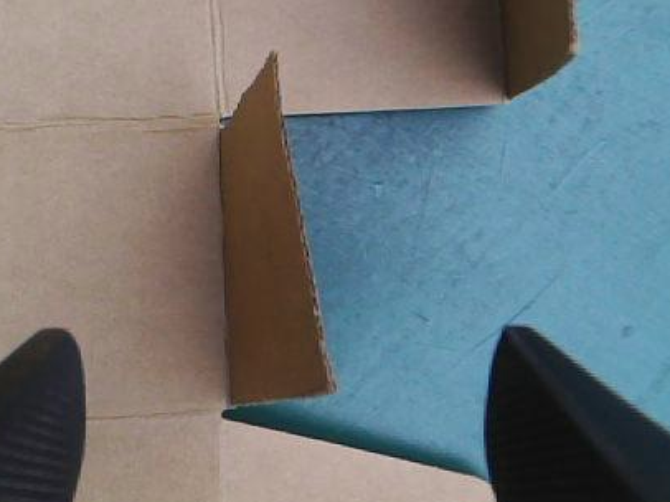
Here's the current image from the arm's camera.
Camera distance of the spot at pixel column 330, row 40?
284mm
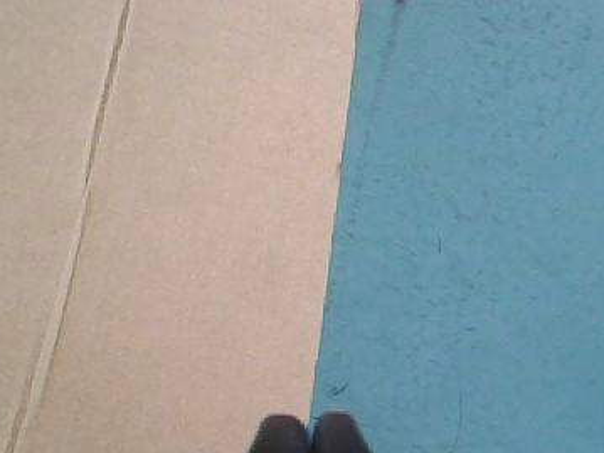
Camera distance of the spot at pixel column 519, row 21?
382mm
